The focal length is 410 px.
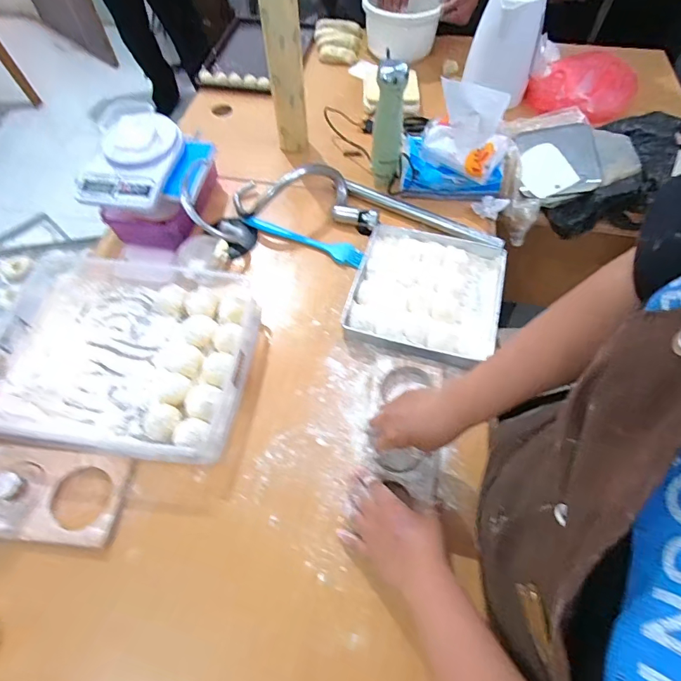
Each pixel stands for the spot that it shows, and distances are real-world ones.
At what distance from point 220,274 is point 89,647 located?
48.6cm

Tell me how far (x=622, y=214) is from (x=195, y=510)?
848mm

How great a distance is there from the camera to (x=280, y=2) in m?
0.658

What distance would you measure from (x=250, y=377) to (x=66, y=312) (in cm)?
32.6

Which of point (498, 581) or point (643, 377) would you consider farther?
point (498, 581)

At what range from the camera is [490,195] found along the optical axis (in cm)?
76.7

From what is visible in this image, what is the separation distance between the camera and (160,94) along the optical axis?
2.071 m

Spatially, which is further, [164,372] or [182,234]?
[182,234]

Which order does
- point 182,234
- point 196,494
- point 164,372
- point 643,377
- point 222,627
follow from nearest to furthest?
point 643,377, point 222,627, point 196,494, point 164,372, point 182,234

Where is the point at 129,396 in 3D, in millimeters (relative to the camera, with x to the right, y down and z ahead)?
(-306, 81, 591)

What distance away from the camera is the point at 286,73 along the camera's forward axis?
29.76 inches

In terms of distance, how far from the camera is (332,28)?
1074 millimetres

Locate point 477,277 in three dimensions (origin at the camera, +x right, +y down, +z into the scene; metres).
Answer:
(0.236, -0.109, 0.702)

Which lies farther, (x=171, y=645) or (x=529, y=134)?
(x=529, y=134)

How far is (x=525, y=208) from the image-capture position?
2.438ft

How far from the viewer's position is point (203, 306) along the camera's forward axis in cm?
64.5

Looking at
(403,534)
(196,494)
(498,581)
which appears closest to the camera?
(498,581)

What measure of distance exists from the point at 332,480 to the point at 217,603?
194 mm

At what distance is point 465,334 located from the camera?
642 millimetres

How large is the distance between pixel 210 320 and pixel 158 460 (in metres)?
0.214

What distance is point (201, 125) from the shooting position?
0.931m

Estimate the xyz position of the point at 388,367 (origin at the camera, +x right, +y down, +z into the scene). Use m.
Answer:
(0.070, 0.039, 0.597)

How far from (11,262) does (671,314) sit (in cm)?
129.3
